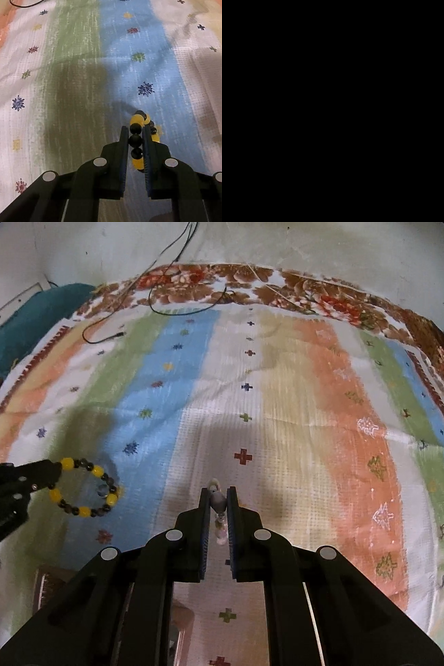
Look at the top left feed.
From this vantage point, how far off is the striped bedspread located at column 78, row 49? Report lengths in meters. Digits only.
0.252

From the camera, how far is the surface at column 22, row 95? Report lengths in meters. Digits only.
0.221

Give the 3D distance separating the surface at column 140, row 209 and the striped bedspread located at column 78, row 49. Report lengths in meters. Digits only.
0.246

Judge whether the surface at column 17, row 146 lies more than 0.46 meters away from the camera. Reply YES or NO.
NO

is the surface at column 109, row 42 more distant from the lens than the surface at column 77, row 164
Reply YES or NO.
YES

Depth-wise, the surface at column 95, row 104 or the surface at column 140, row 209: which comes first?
surface at column 140, row 209

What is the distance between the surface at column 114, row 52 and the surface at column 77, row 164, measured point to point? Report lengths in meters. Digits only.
0.170

